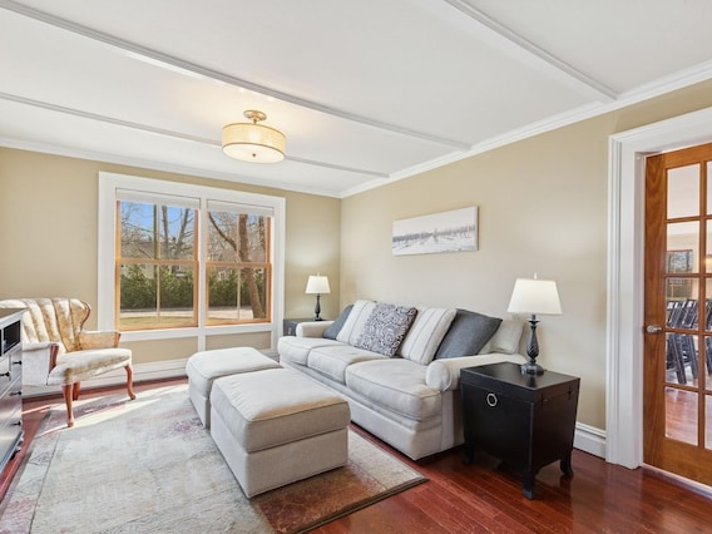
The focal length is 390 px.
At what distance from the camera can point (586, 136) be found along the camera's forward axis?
2760mm

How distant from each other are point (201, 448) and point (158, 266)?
256 cm

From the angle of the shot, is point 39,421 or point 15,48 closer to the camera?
point 15,48

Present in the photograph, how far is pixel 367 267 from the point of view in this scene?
5.11 metres

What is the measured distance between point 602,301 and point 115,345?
4.21 metres

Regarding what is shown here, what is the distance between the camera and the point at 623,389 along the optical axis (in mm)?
2491

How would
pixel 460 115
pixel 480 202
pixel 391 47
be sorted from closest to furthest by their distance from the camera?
pixel 391 47 → pixel 460 115 → pixel 480 202

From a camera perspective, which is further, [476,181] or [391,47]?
[476,181]

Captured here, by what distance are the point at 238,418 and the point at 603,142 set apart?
9.71 feet

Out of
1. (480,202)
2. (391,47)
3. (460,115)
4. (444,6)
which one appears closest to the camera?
(444,6)

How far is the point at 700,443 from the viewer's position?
7.51 feet

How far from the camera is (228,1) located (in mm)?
1737

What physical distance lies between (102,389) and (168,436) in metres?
1.70

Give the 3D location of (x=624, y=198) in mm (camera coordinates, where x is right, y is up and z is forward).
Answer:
(1761, 448, 2510)

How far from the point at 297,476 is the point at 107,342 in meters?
2.60

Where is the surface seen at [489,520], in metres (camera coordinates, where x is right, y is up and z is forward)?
(0.67, -1.28, 1.94)

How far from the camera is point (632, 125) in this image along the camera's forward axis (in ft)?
8.24

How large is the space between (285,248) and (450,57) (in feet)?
11.8

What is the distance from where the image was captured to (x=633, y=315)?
2.46 m

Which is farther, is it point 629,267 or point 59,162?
point 59,162

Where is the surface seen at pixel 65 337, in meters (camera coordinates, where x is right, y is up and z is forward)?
(-2.70, -0.66, 3.66)

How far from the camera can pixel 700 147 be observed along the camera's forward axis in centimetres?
230

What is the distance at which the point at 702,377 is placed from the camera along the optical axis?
2299mm
